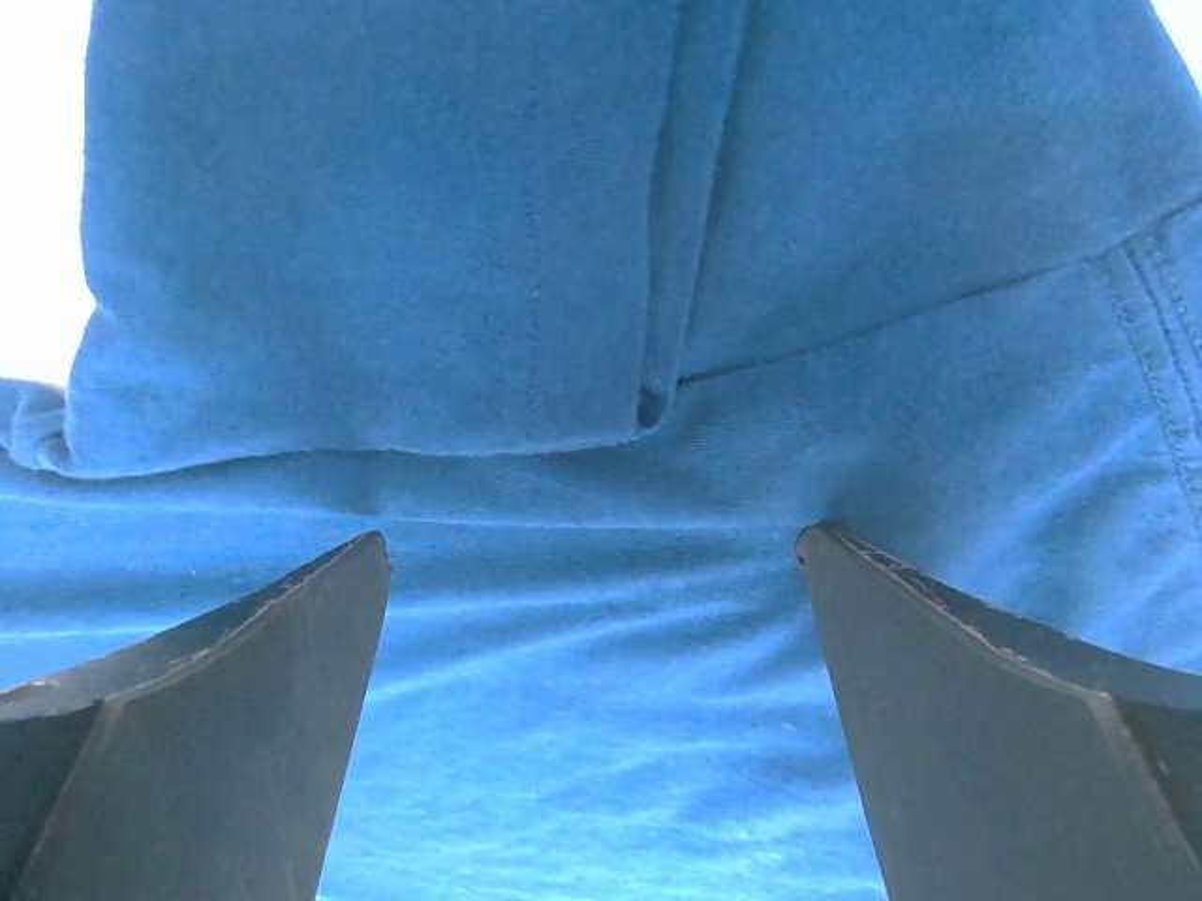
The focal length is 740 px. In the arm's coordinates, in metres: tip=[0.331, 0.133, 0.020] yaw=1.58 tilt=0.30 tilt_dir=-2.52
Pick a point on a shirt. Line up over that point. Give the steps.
Shirt: at (592, 639)
Spot straight below the gripper: (599, 536)
Error right in the image ≈ -0.001 m
Error up in the image ≈ -0.032 m
Image right, in the arm's axes = (cos(yaw), sin(yaw)) = (cos(1.58), sin(1.58)) = (-0.009, 1.000)
Image up, in the arm's axes = (-sin(yaw), cos(yaw)) = (-1.000, -0.009)
Move = error right * image right + error up * image up = -0.001 * (-0.009, 1.000) + (-0.032) * (-1.000, -0.009) = (0.032, -0.001) m
Target = tip + move = (0.331, 0.133) + (0.032, -0.001) = (0.363, 0.132) m
Distance to move = sqrt(0.032^2 + (-0.001)^2) = 0.032 m
Already lined up (within 0.02 m)? 0.032 >= 0.02, so no
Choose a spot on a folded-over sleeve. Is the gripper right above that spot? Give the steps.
Folded-over sleeve: at (376, 243)
Spot straight below the gripper: (599, 536)
Error right in the image ≈ -0.034 m
Error up in the image ≈ 0.062 m
Image right, in the arm's axes = (cos(yaw), sin(yaw)) = (cos(1.58), sin(1.58)) = (-0.009, 1.000)
Image up, in the arm's axes = (-sin(yaw), cos(yaw)) = (-1.000, -0.009)
Move = error right * image right + error up * image up = -0.034 * (-0.009, 1.000) + 0.062 * (-1.000, -0.009) = (-0.062, -0.035) m
Target = tip + move = (0.331, 0.133) + (-0.062, -0.035) = (0.269, 0.098) m
Distance to move = sqrt((-0.062)^2 + (-0.035)^2) = 0.071 m
Lined up (within 0.02 m)? 0.071 >= 0.02, so no
